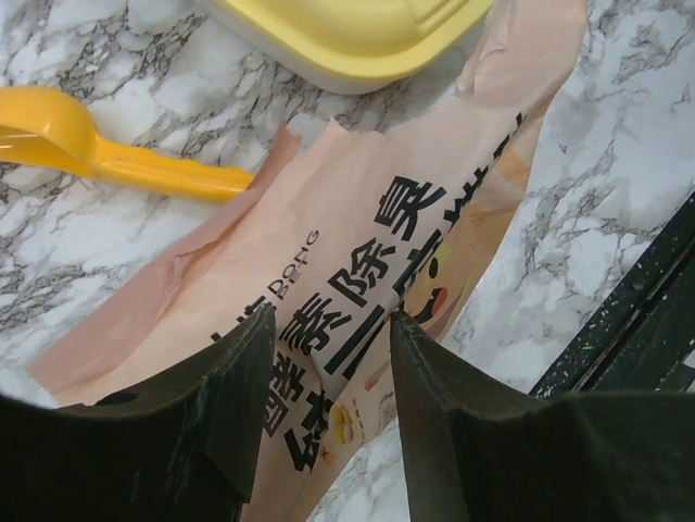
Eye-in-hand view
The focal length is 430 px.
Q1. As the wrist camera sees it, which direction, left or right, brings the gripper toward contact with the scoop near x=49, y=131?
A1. Left.

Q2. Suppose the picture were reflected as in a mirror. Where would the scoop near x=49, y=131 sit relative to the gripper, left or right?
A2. Right.

